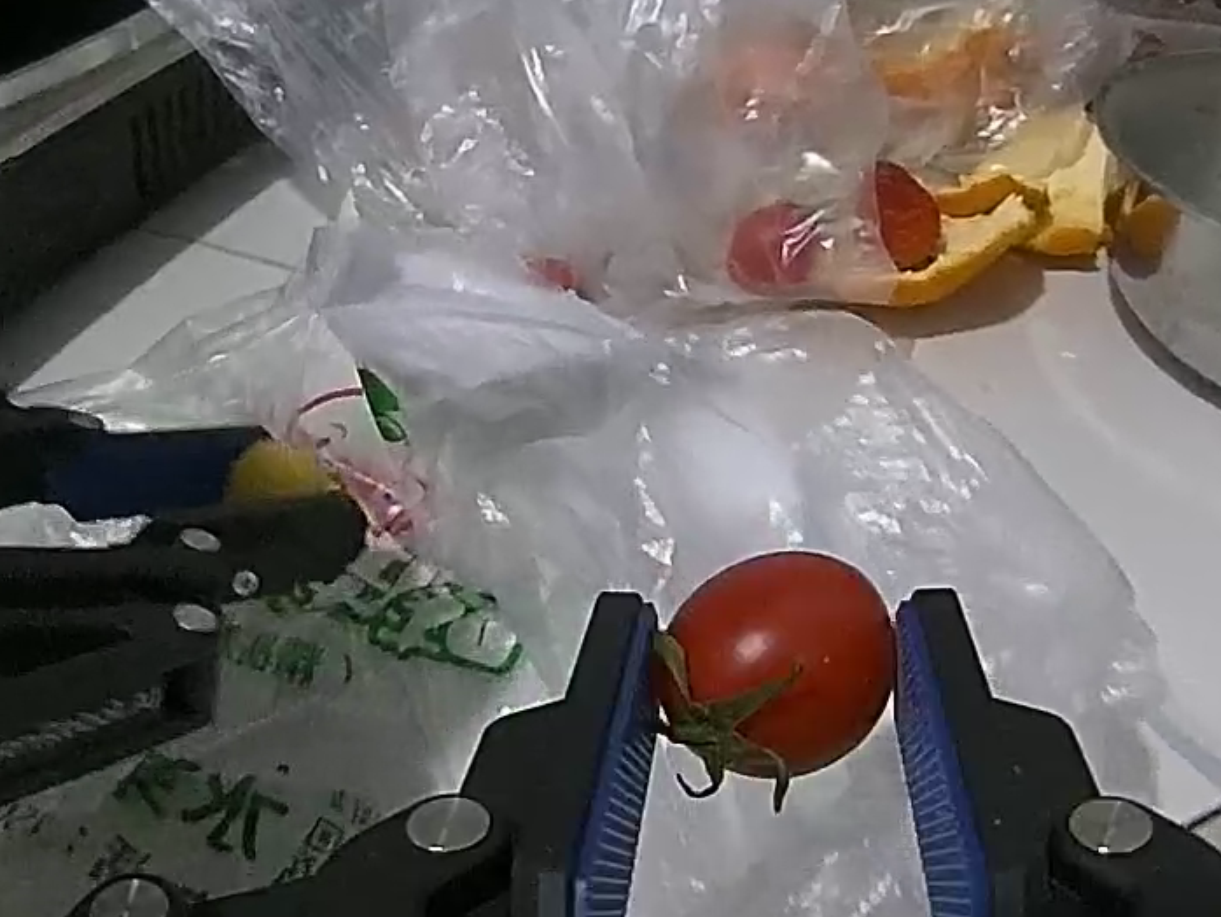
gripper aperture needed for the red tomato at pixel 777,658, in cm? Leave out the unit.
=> 2.8
